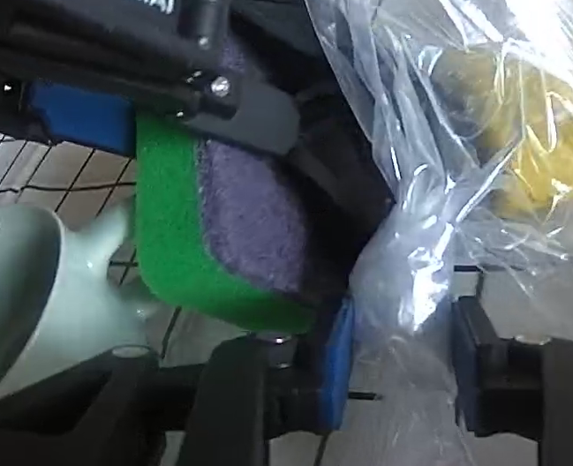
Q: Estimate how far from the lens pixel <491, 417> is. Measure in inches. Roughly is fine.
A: 4 in
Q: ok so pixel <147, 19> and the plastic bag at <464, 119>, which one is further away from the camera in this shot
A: the plastic bag at <464, 119>
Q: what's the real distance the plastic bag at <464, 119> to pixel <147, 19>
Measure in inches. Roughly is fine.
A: 3 in
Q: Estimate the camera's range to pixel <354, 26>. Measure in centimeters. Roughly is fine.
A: 16 cm
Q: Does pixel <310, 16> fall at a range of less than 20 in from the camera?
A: yes
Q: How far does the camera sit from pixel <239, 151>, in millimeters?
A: 177 mm
